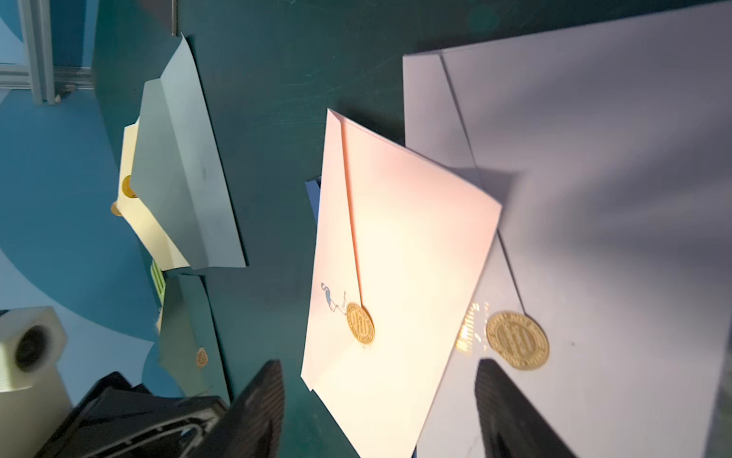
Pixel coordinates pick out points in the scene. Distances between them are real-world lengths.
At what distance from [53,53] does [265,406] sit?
2.524 ft

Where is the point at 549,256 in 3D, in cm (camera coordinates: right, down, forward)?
(7.1, 0.9, 12.4)

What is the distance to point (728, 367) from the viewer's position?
98mm

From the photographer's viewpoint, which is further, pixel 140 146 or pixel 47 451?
pixel 140 146

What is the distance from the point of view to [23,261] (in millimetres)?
626

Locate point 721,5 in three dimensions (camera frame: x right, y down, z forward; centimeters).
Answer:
(9.3, -5.4, 7.7)

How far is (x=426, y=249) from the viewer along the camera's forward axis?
0.537ft

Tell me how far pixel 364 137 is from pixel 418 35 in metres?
0.055

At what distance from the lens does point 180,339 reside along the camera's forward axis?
0.528 metres

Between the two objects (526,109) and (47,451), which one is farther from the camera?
(47,451)

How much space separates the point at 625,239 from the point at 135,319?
34.01 inches

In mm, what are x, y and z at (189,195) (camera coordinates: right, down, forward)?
(-215, -40, 394)

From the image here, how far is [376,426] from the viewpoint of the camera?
0.765ft

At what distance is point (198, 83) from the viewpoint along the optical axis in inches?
11.92

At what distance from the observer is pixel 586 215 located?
11.2cm

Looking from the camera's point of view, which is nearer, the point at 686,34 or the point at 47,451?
the point at 686,34

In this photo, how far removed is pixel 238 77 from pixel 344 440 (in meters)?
0.284

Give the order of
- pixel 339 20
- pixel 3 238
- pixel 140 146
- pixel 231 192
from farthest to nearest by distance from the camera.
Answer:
pixel 3 238 > pixel 140 146 > pixel 231 192 > pixel 339 20

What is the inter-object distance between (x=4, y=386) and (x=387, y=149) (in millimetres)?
217

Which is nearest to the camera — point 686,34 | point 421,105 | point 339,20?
point 686,34

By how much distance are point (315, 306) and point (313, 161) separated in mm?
104

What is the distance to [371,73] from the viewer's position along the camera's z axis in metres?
0.161

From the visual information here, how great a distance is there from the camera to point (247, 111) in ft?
0.836
